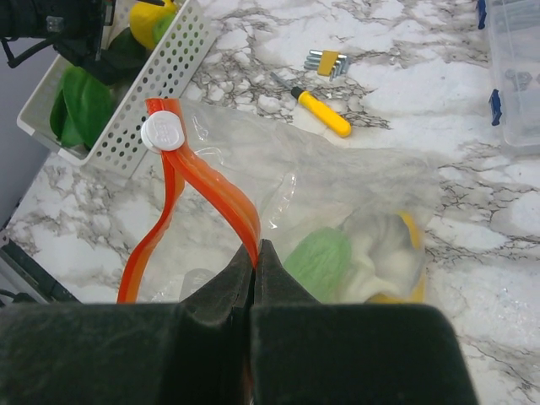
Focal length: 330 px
[request] What's the distance from my viewpoint to point (345, 56)?
[reply] 0.423 m
[request] Is point (135, 269) at less than 0.4 m from the camera? Reply YES or NO.
[reply] YES
[request] Distance of point (321, 147) relative to point (202, 46)?
[reply] 0.261 m
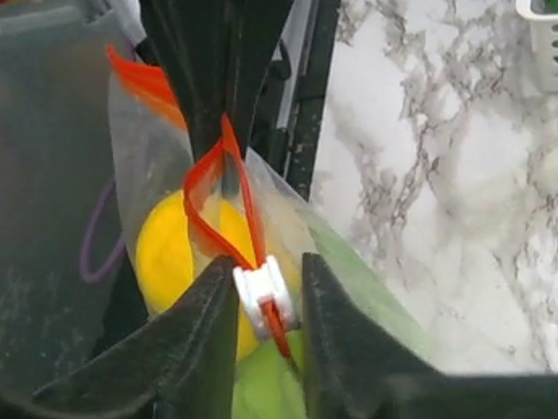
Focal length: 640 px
[request] What's the distance from my viewpoint to point (36, 308)?
[reply] 0.540 m
[request] Is point (67, 225) at less than 1 m from the camera? Reply YES or NO.
[reply] YES
[request] Distance of point (36, 308) relative to point (67, 225)?
[reply] 0.085 m
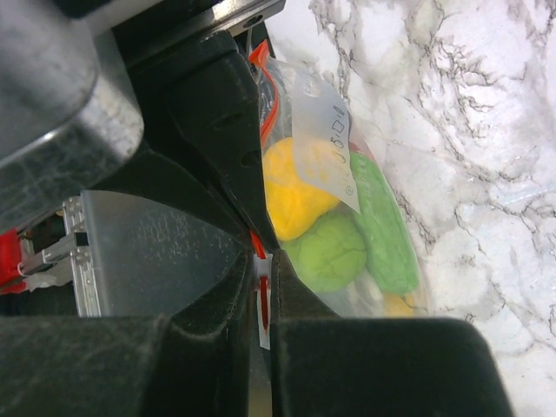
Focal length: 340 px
[request] What's the distance from my viewpoint to point (527, 257)?
[reply] 0.334 m
[request] Is point (285, 294) at less than 0.05 m from the camera? Reply YES or NO.
[reply] NO
[request] Distance of point (527, 257) relative to point (285, 294)?
[reply] 0.344 m
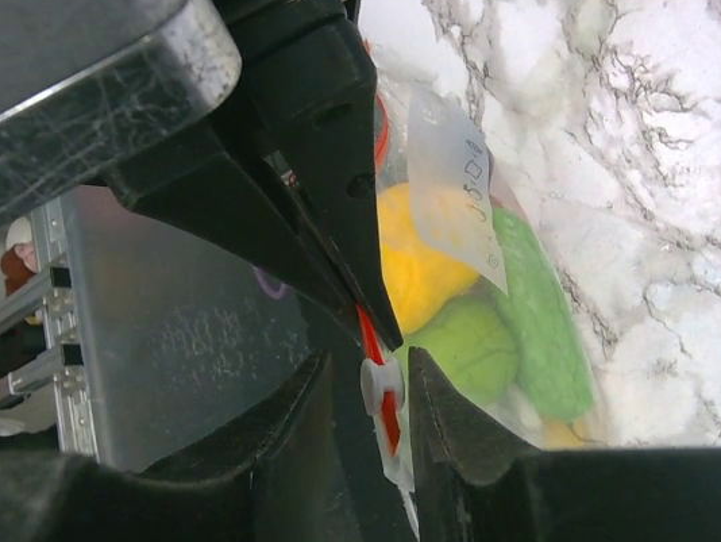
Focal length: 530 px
[request] What's the distance from my viewpoint to point (346, 31)?
[reply] 0.104 m
[request] Is point (567, 66) at less than 0.2 m from the camera? Reply YES or NO.
[reply] NO
[request] Distance of point (567, 66) relative to point (49, 318)?
[reply] 0.771 m
